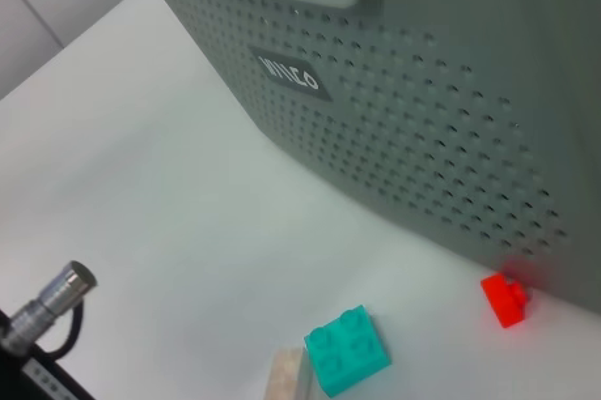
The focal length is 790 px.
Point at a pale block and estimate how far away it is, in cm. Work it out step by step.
Location: (287, 383)
Endpoints: (267, 381), (310, 389)
Size in pixels = sqrt((310 - 267)^2 + (389 - 381)^2) = 44 px
True size ≈ 2.0 cm
Distance from the camera = focal length * true size / size in pixels = 790 * 2.0 / 44 = 35.9 cm
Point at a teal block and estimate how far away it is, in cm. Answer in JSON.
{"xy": [348, 350], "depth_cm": 34.7}
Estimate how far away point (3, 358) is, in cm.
20.7
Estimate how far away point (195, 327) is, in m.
0.42
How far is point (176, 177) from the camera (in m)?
0.53
